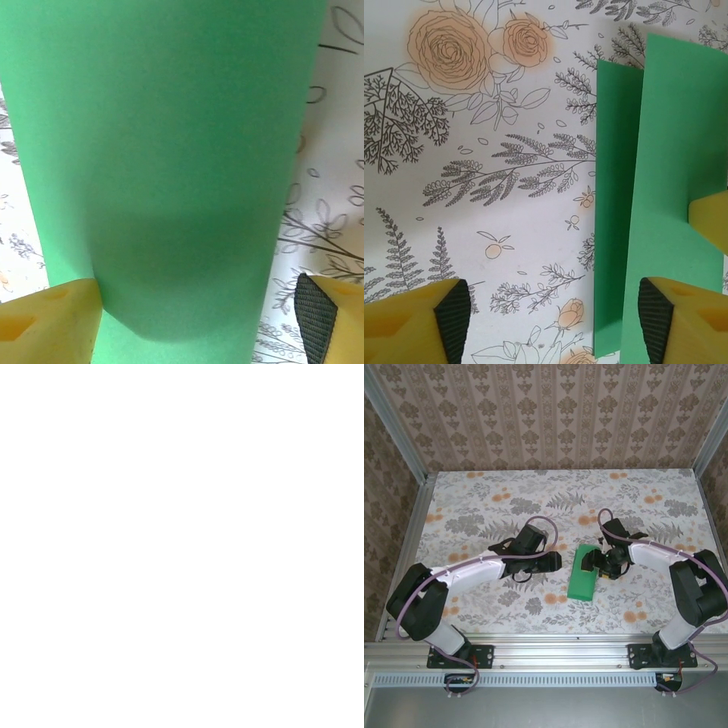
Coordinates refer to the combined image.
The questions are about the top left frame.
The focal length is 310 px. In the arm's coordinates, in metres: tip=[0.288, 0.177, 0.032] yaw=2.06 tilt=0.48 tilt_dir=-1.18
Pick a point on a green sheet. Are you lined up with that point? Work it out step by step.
Green sheet: pixel (162, 139)
Spot straight below the gripper: (200, 290)
Error right in the image ≈ -0.002 m
Error up in the image ≈ 0.049 m
Image right, in the arm's axes = (cos(yaw), sin(yaw)) = (cos(2.06), sin(2.06)) = (-0.470, 0.883)
Image up, in the arm's axes = (-sin(yaw), cos(yaw)) = (-0.883, -0.470)
Move = error right * image right + error up * image up = -0.002 * (-0.470, 0.883) + 0.049 * (-0.883, -0.470) = (-0.042, -0.025) m
Target = tip + move = (0.288, 0.177) + (-0.042, -0.025) = (0.246, 0.152) m
Length of the move = sqrt((-0.042)^2 + (-0.025)^2) = 0.049 m
Lined up (within 0.02 m)? 0.049 >= 0.02, so no
